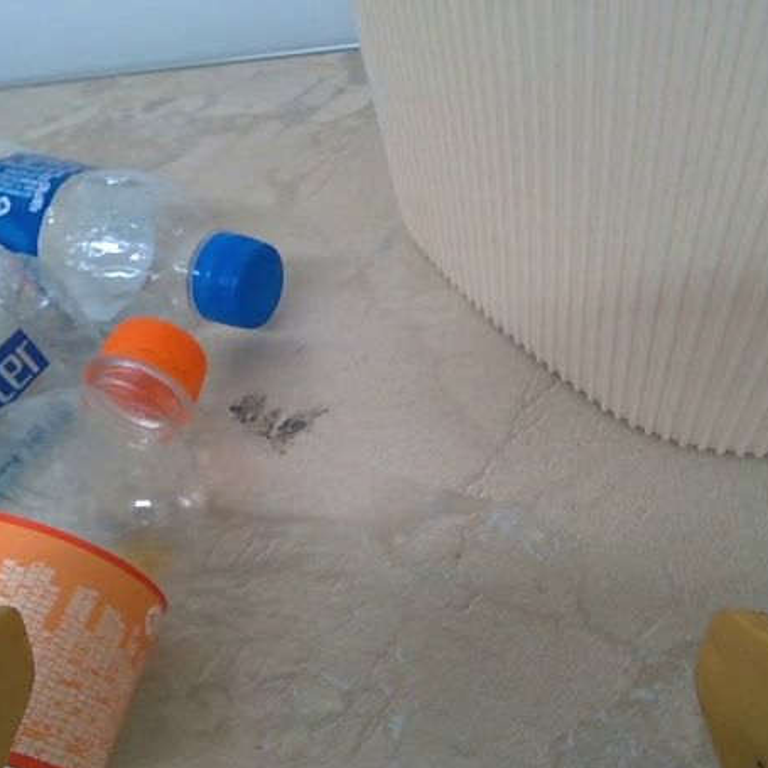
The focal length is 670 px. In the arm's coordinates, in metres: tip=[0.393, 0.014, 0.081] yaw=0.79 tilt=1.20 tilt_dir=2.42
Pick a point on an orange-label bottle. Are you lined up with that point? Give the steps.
Orange-label bottle: at (41, 625)
Where the gripper would land if lowered vertically: (412, 762)
Offset right in the picture ≈ -0.064 m
Offset up in the picture ≈ 0.014 m
Picture right, in the arm's axes = (cos(yaw), sin(yaw)) = (cos(0.79), sin(0.79)) = (0.704, 0.710)
Picture up, in the arm's axes = (-sin(yaw), cos(yaw)) = (-0.710, 0.704)
Move = offset right × picture right + offset up × picture up = -0.064 × (0.704, 0.710) + 0.014 × (-0.710, 0.704) = (-0.055, -0.036) m
Target = tip + move = (0.393, 0.014) + (-0.055, -0.036) = (0.338, -0.022) m
Length of the move = √((-0.055)² + (-0.036)²) = 0.066 m
Lined up (within 0.02 m)? 0.066 ≥ 0.02, so no
